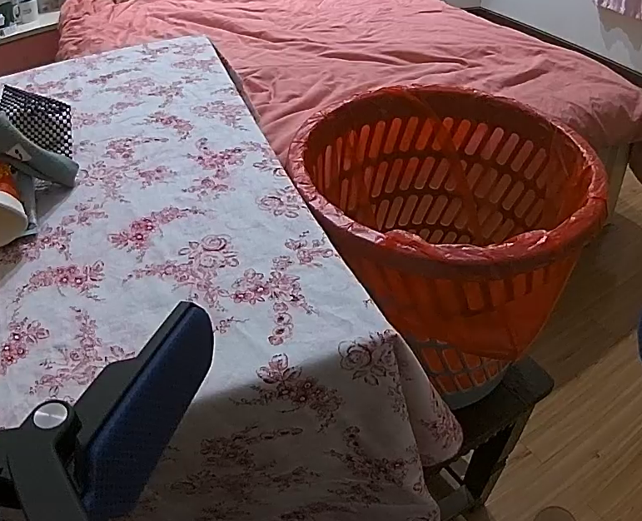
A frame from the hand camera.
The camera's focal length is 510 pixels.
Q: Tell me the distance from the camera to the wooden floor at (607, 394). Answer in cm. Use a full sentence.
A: The camera is separated from the wooden floor at (607, 394) by 95.3 centimeters.
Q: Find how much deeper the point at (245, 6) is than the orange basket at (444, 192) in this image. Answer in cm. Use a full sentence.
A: The front-to-back separation from the orange basket at (444, 192) back to the point at (245, 6) is 117.3 centimeters.
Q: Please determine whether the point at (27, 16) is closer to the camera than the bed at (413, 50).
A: No
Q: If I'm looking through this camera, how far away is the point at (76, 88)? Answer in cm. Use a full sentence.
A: Looking through the camera, the point at (76, 88) is about 54.0 centimeters away.
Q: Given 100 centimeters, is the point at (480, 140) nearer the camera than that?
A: Yes
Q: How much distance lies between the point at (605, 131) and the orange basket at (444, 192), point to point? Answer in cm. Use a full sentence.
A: The distance of the point at (605, 131) from the orange basket at (444, 192) is about 74.4 centimeters.
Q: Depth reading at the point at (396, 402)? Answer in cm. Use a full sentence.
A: The distance from the camera to the point at (396, 402) is 29.7 centimeters.
